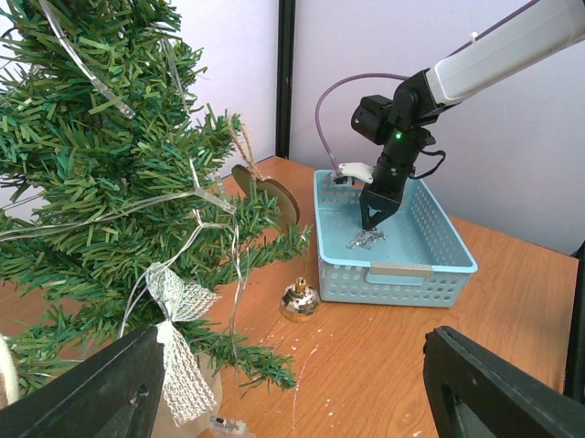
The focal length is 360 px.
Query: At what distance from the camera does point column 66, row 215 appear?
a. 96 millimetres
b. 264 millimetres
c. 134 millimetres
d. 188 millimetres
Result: d. 188 millimetres
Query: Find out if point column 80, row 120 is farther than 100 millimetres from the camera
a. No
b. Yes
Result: b. Yes
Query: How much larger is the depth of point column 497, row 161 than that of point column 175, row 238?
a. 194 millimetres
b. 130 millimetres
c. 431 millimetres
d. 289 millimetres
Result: c. 431 millimetres
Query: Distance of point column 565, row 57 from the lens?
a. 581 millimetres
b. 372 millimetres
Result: a. 581 millimetres
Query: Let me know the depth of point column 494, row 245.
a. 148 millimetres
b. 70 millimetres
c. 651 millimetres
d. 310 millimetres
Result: c. 651 millimetres
